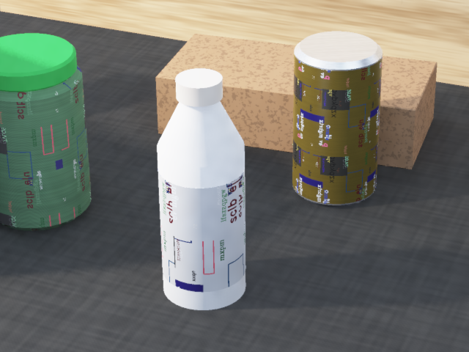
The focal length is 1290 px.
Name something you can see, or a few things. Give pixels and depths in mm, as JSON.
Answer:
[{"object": "bottle", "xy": [201, 197], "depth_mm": 833}]

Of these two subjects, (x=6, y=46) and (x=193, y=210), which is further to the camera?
(x=6, y=46)

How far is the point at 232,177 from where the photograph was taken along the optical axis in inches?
32.93

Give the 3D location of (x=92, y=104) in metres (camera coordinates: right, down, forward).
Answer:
(-0.127, -0.064, 1.157)

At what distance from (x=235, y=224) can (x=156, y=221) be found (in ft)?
0.453

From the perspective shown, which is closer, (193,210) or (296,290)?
(193,210)

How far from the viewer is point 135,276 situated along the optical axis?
2.999ft

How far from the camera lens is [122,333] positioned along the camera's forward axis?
0.855 meters

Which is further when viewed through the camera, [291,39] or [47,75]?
[291,39]

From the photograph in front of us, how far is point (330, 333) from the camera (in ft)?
2.795

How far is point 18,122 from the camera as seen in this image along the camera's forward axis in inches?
36.13

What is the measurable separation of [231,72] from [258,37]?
0.831ft

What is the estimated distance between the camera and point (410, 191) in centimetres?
101.4

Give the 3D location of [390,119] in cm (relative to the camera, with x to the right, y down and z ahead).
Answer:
(12.5, -4.5, 102.9)

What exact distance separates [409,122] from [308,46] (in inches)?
4.69

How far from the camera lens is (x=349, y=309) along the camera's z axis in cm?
87.6

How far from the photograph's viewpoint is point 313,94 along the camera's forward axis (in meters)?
0.950

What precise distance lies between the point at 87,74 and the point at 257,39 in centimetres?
20.5
